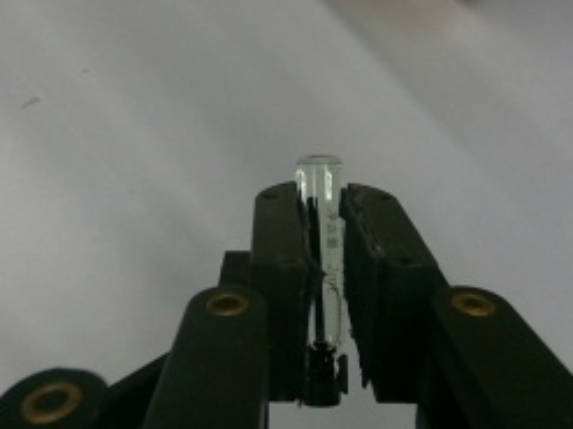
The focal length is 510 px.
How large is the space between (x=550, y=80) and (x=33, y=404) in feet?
0.652

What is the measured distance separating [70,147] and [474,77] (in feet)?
0.471

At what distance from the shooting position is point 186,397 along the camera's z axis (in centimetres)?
5.6

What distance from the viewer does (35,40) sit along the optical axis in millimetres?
161

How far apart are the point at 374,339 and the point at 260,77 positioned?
0.116 metres

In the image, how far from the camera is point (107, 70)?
0.536 ft

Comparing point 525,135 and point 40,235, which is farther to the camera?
point 525,135

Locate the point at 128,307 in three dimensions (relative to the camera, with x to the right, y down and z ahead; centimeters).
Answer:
(-4.8, 2.8, 15.4)

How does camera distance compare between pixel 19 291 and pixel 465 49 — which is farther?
pixel 465 49

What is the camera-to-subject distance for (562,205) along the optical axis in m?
0.184

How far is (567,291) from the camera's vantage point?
0.180 meters

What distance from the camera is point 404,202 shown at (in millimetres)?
174

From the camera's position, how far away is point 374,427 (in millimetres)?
162

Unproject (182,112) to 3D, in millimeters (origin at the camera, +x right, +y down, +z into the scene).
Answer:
(-35, -34, 166)

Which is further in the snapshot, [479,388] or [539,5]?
[539,5]

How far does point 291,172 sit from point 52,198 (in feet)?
0.250

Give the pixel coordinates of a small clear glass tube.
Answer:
(318, 175)

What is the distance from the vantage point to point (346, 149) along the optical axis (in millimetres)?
173
